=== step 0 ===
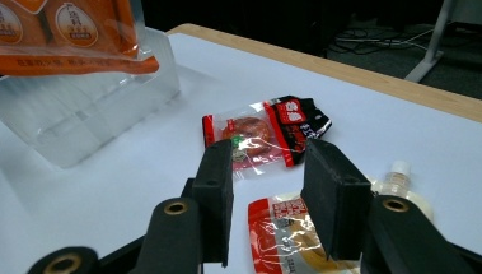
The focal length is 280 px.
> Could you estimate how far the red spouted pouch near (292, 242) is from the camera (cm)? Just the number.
23.2
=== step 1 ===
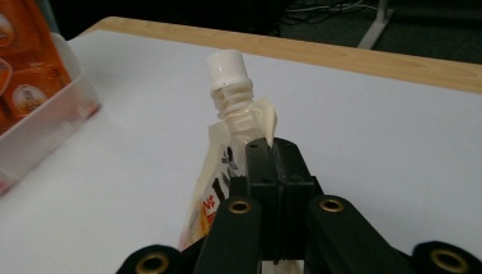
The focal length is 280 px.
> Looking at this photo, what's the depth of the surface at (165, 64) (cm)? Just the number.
40.8
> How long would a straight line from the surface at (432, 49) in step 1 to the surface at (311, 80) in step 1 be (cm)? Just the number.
136.3
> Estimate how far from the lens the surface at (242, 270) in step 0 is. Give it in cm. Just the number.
23.9
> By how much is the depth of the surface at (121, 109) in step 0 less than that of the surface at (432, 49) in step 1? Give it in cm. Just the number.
93.7
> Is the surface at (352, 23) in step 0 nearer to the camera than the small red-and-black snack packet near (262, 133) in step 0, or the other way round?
small red-and-black snack packet near (262, 133) in step 0
